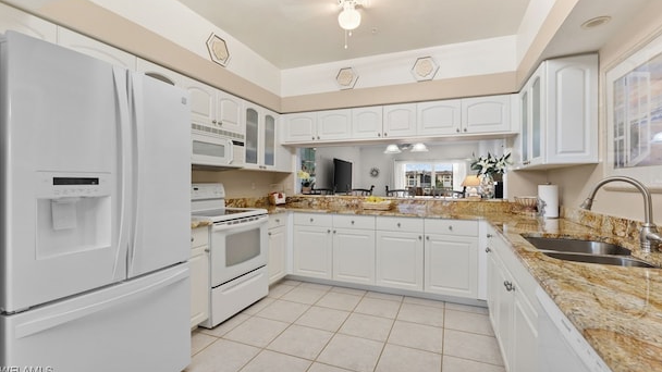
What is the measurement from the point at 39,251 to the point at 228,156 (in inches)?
66.9

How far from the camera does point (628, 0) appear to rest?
52.6 inches

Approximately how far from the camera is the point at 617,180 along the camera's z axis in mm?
1342

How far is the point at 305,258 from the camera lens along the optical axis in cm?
330

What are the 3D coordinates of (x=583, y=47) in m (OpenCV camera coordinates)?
(1.63, -0.90, 1.81)

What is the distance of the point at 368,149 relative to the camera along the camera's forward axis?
21.9 feet

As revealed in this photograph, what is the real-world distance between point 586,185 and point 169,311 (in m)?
2.82

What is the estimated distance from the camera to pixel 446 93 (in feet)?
9.75

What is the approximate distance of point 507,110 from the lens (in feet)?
9.15

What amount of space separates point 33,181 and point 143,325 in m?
0.83

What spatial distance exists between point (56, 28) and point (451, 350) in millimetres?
3132

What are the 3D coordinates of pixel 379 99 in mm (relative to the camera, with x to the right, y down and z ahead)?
(554, -984, 3248)

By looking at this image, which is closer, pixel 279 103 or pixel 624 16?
pixel 624 16

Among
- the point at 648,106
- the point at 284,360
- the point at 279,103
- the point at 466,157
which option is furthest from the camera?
the point at 466,157

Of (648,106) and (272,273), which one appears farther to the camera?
(272,273)

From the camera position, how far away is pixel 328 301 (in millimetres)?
2806

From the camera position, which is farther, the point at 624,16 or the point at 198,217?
the point at 198,217

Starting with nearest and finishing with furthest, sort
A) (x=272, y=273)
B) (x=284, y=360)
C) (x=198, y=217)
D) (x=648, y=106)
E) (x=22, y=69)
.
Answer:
(x=22, y=69) → (x=648, y=106) → (x=284, y=360) → (x=198, y=217) → (x=272, y=273)

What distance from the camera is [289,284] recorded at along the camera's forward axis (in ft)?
10.8

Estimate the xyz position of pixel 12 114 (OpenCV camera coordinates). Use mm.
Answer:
(-1133, -254, 1049)

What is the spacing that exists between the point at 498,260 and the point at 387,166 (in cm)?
480

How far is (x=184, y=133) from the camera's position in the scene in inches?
67.3

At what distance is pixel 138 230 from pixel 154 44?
59.7 inches
